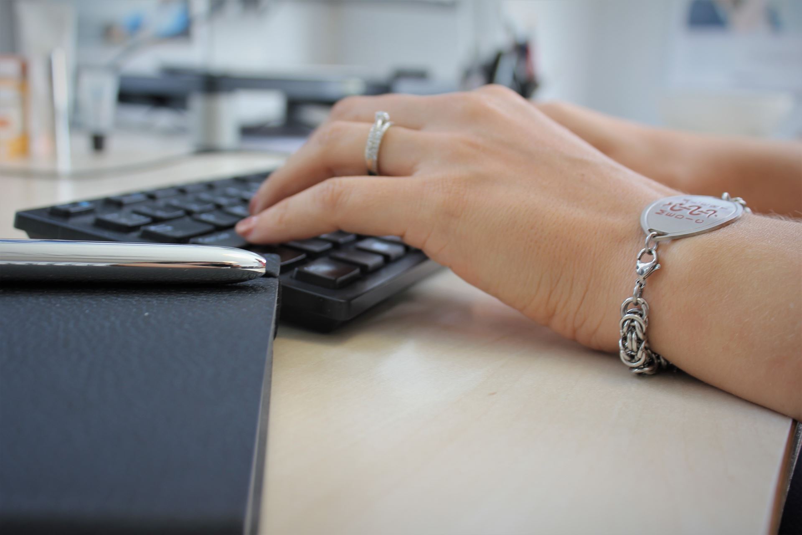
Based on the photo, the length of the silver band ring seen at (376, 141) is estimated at 23 mm.
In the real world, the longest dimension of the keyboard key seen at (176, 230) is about 23 mm.
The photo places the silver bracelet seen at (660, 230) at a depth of 254 mm.
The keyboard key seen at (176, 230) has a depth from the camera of 275 mm.
